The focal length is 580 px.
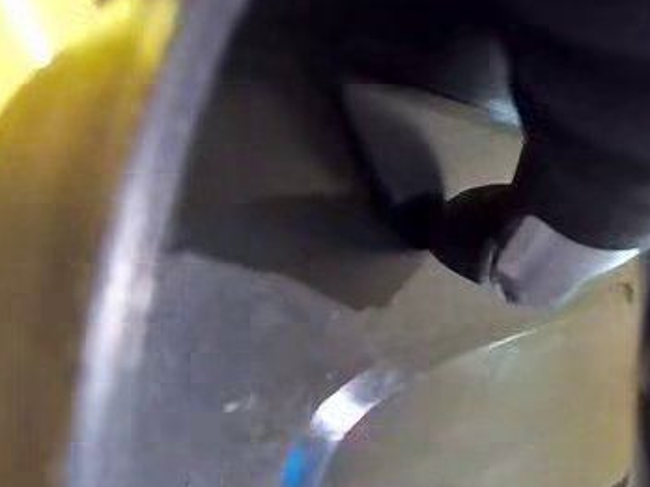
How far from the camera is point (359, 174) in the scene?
4.13 inches

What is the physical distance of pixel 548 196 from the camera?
0.088m

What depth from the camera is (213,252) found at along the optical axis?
0.286ft

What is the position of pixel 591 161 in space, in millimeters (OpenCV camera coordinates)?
(34, -10, 76)

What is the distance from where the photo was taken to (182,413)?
0.254 feet

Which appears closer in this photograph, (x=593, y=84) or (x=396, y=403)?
(x=593, y=84)

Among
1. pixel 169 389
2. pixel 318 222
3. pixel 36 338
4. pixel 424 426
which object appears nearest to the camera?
pixel 36 338

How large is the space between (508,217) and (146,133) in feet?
0.215

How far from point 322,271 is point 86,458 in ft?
0.194

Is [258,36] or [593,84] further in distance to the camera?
[258,36]

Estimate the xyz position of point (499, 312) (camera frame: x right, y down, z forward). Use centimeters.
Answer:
(4.5, 1.8, 14.8)

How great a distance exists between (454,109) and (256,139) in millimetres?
46

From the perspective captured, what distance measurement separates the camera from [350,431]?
0.103m

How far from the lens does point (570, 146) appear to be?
2.98 inches

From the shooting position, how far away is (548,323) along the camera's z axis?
0.170m

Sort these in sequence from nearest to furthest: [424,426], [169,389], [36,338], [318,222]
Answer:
[36,338]
[169,389]
[318,222]
[424,426]

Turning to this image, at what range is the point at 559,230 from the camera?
92 mm

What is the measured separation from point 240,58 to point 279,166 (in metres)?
0.017

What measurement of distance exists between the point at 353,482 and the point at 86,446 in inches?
2.69

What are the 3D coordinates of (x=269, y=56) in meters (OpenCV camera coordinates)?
(-0.008, -0.027, 0.090)

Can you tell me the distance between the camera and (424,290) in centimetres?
12.1

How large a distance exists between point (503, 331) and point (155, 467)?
103 mm

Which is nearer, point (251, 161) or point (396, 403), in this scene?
point (251, 161)
